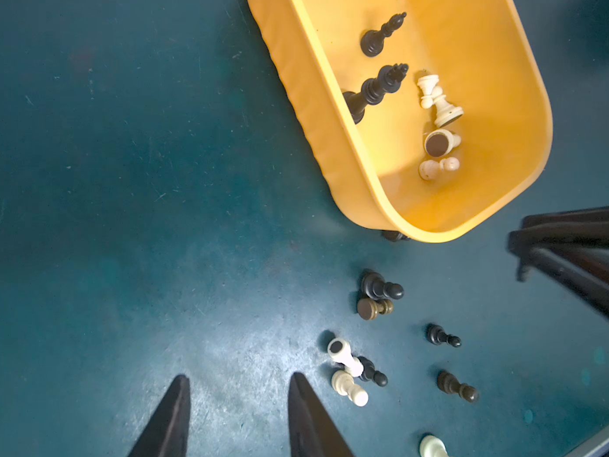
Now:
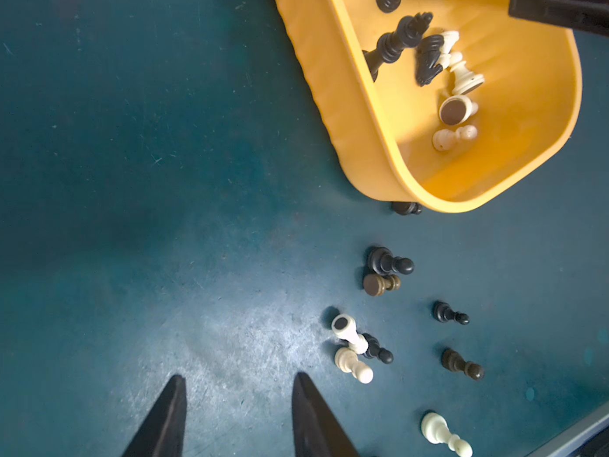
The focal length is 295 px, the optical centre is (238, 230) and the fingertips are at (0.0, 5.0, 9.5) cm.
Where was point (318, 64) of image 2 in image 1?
[308, 105]
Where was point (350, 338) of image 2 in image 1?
[346, 361]
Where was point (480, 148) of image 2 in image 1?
[463, 178]
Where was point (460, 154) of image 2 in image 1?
[445, 184]
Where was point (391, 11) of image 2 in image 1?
[375, 55]
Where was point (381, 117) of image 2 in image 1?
[364, 157]
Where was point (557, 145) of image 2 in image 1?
[532, 177]
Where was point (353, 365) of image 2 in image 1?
[349, 388]
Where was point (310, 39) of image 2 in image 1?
[300, 84]
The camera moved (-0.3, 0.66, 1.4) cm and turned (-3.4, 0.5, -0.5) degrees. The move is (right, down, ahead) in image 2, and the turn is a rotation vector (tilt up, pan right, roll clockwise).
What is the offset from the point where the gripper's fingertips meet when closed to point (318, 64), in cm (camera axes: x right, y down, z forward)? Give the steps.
Same point in image 1: (308, 105)
Lens distortion: small
Without the rotation = (308, 105) rotated by (3.4, -0.5, 0.5) degrees = (308, 85)
Disparity in y = 85 - 64 = 21 px
Pixels from centre = 85 - 230 = -145 px
Depth = (focal length * move down - pixels from centre * move ahead) / disparity = (295 * 0.66 - (-145) * 1.4) / 21 = (194.7 - (-203)) / 21 = 397.7 / 21 = 18.9 cm
Right of the camera ~ 5.2 cm
Down from the camera ~ -10.0 cm
Offset = (right, down, depth) - fingertips = (5.2, -10.0, 18.9) - (0.0, 5.0, 9.5) = (5.2, -15.0, 9.4) cm
If I closed now, would that point be between the fingertips? no
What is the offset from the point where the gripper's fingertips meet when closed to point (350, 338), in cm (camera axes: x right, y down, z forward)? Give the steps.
Same point in image 1: (346, 361)
Lens distortion: small
Without the rotation = (346, 361) rotated by (3.4, -0.5, 0.5) degrees = (339, 341)
Disparity in x = 339 - 350 = -11 px
Pixels from centre = 339 - 238 = 101 px
Depth = (focal length * move right - pixels from centre * move ahead) / disparity = (295 * (-0.3) - 101 * 1.4) / (-11) = (-88.5 - 141.4) / (-11) = -229.9 / (-11) = 20.9 cm
Right of the camera ~ 8.0 cm
Down from the camera ~ 7.2 cm
Offset = (right, down, depth) - fingertips = (8.0, 7.2, 20.9) - (0.0, 5.0, 9.5) = (8.0, 2.2, 11.4) cm
If I closed now, would that point be between the fingertips? no
